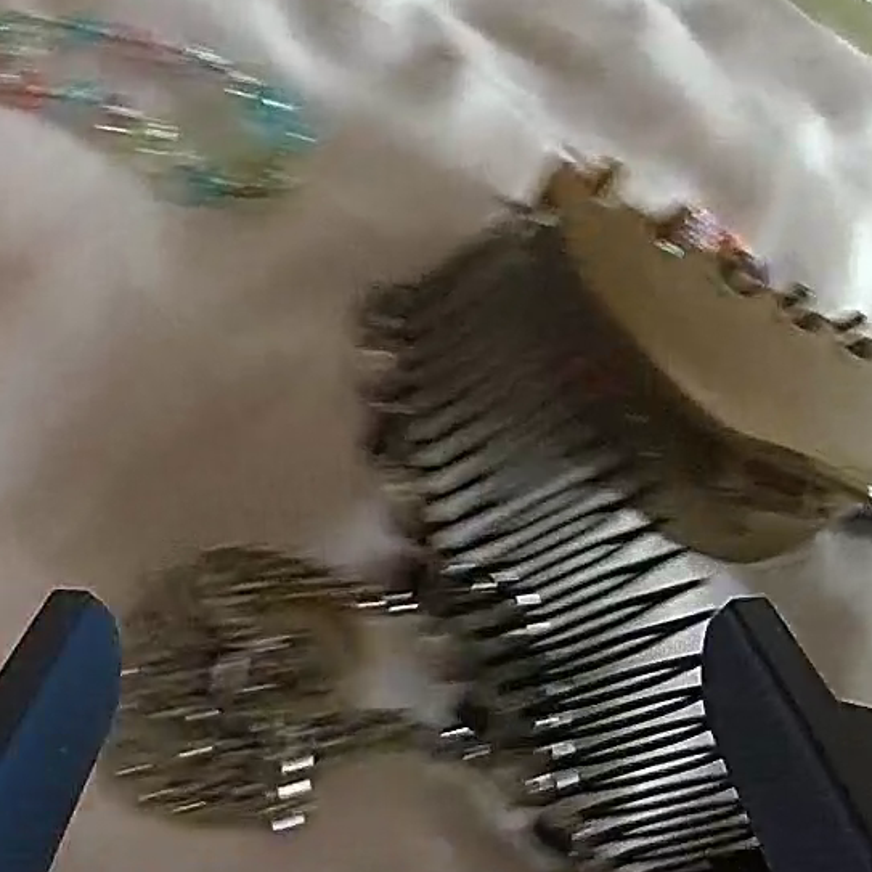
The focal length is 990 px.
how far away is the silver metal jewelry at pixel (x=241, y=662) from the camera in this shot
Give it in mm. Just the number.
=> 160
